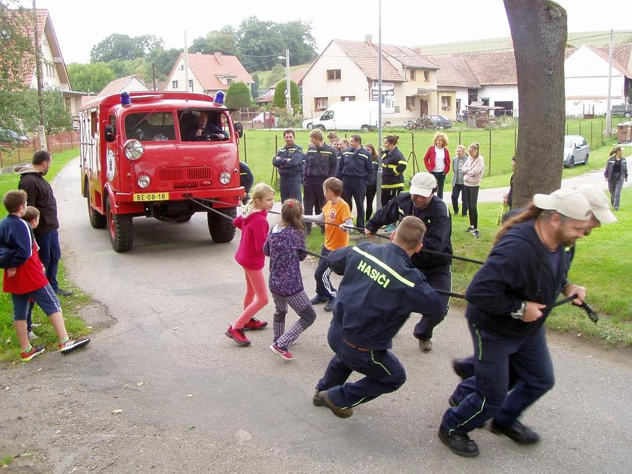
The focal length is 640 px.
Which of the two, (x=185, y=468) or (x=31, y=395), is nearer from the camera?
(x=185, y=468)

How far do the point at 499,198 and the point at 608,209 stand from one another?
13.7 metres

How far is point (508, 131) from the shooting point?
42219 mm

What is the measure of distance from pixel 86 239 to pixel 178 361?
708cm

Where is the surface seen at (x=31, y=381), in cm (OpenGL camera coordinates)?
(-253, -128, -568)

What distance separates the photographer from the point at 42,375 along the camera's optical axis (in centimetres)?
579

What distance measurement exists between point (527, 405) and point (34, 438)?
3.45 m

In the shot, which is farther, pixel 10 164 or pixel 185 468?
pixel 10 164

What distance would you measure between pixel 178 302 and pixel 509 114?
57658 millimetres

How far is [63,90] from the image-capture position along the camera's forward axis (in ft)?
200

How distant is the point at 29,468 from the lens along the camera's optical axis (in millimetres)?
4215

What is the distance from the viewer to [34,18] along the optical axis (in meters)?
23.1

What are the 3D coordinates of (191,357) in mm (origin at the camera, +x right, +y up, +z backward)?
(-1191, -1155, -6129)

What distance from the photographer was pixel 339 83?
60969 mm

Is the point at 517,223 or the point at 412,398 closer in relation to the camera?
the point at 517,223

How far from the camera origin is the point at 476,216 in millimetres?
11352

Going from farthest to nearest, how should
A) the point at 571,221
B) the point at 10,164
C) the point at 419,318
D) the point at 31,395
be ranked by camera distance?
the point at 10,164 → the point at 419,318 → the point at 31,395 → the point at 571,221

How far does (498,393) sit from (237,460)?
68.7 inches

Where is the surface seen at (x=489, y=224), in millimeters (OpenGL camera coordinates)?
(3345, 244, -12367)

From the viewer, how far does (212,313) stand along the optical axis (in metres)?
7.55

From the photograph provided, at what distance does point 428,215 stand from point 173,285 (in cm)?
444

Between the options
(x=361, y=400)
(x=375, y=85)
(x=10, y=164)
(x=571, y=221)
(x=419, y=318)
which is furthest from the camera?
(x=375, y=85)

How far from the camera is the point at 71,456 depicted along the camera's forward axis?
432 centimetres
